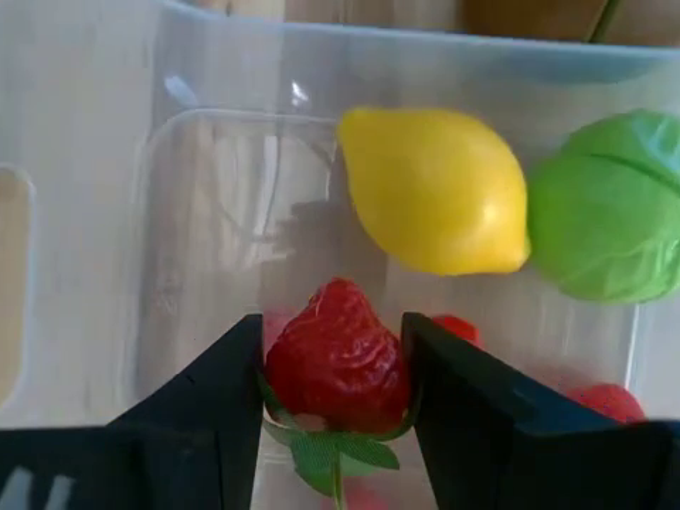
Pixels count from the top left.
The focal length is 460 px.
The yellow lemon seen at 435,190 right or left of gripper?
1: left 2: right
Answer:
2
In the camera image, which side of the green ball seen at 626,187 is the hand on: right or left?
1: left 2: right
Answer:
1
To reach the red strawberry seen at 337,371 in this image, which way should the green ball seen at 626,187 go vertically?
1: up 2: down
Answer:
2
